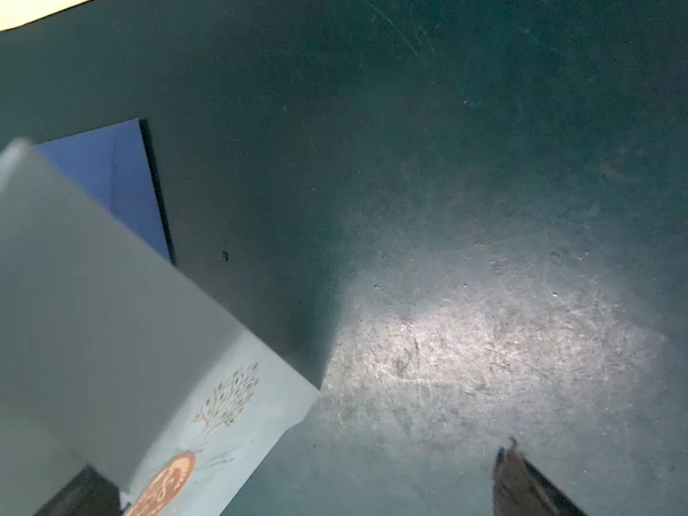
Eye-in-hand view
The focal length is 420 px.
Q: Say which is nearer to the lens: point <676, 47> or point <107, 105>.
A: point <676, 47>
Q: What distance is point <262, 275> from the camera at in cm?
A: 23.3
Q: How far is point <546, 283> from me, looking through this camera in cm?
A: 19.4
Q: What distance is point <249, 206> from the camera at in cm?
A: 22.5
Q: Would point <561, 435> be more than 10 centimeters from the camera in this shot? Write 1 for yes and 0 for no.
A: 1
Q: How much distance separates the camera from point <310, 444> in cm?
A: 25.2
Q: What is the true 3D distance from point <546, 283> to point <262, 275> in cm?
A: 13.9
